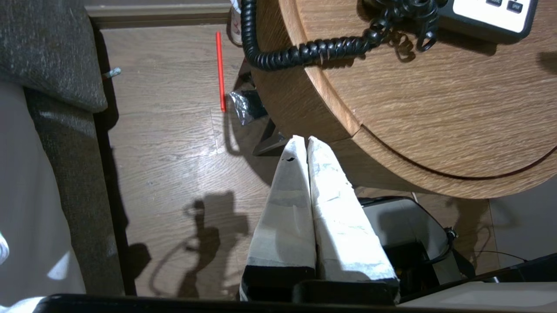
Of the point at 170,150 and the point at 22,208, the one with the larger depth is the point at 170,150.
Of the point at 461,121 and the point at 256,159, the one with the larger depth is the point at 256,159.
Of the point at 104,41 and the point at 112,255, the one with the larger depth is the point at 104,41.
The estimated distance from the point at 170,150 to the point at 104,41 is 33.9 cm.
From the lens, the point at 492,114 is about 27.3 cm away.
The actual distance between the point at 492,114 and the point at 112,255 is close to 69.5 cm.
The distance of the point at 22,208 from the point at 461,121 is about 48.4 cm.
